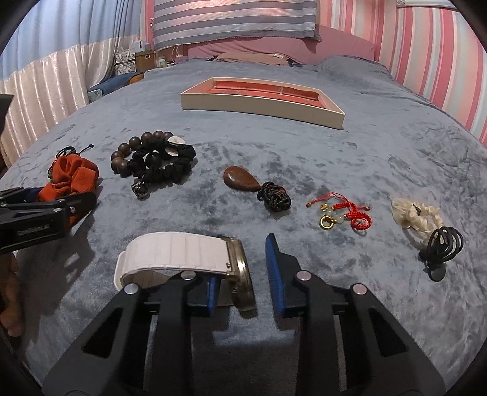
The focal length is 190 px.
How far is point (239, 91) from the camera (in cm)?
47.6
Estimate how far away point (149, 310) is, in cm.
6.2
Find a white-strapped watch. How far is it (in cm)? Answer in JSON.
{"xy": [182, 259], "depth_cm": 7.9}
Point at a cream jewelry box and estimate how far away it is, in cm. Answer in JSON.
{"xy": [262, 100], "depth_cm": 31.6}
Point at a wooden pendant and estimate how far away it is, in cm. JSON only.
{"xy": [243, 180], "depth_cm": 18.2}
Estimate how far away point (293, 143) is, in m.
0.26
